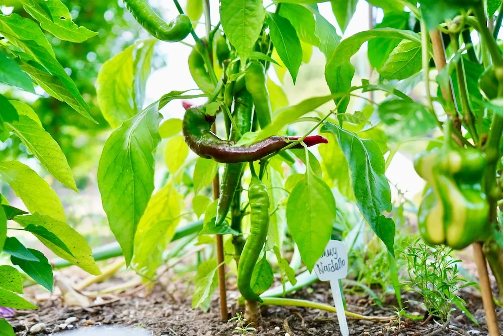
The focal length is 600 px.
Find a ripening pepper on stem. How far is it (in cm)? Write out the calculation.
Position in the image: (453, 197)
Edges: (449, 146), (457, 249)
Apparent span = sqrt((457 - 449)**2 + (249 - 146)**2) = 103 px
True span ~ 8.1 cm
Distance from the camera = focal length * true span / apparent span = 600 * 8.1 / 103 = 47.2 cm
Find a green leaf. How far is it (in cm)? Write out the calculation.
Position in the image: (129, 175)
Edges: (126, 261), (143, 110)
Apparent span = sqrt((143 - 126)**2 + (261 - 110)**2) = 152 px
True span ~ 15.8 cm
Distance from the camera = focal length * true span / apparent span = 600 * 15.8 / 152 = 62.4 cm
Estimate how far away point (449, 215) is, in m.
0.467
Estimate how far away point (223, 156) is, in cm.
61.7
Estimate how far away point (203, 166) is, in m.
0.752
